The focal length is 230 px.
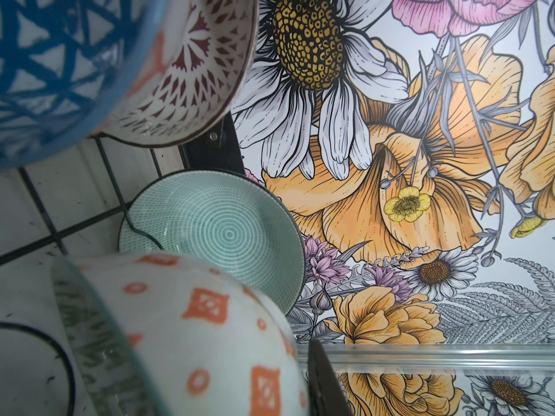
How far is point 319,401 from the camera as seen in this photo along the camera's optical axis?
66 millimetres

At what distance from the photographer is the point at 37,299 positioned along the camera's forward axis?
0.314 feet

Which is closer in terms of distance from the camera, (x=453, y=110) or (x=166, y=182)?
(x=166, y=182)

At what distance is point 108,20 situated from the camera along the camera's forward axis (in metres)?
0.09

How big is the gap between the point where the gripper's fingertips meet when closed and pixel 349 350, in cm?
51.7

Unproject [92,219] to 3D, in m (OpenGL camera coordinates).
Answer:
(-0.091, -0.006, -0.120)

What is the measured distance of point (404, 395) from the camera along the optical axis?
43.9cm

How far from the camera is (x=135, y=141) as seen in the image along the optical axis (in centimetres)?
12.6

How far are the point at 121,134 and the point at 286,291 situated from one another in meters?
0.13

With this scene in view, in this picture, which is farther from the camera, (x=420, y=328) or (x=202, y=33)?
(x=420, y=328)

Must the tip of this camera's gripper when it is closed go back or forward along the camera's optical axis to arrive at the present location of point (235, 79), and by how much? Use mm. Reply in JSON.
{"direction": "forward", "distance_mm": 28}

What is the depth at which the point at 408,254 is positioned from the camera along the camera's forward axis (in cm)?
38.9

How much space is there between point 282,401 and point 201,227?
122 millimetres

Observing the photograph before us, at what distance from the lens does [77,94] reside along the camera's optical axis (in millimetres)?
91

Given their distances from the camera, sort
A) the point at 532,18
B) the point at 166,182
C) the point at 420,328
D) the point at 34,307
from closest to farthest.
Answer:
the point at 34,307
the point at 166,182
the point at 532,18
the point at 420,328

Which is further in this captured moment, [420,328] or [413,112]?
[420,328]

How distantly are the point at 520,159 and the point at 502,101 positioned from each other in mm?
83

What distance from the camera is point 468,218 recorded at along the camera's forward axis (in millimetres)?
345

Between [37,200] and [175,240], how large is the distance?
7.1 centimetres

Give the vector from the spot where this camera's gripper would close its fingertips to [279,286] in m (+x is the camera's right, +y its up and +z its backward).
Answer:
(-0.003, 0.005, -0.064)

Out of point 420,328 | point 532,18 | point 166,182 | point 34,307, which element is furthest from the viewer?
point 420,328

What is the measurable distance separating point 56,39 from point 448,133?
1.221 feet

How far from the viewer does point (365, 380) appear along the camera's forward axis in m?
0.48

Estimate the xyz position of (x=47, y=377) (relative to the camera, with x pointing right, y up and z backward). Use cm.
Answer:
(-9.9, -6.8, -10.2)

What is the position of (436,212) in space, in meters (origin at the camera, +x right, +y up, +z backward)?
(0.249, -0.008, -0.349)

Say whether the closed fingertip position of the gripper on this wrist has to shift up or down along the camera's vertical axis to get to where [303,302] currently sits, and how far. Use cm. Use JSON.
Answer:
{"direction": "down", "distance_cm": 13.5}
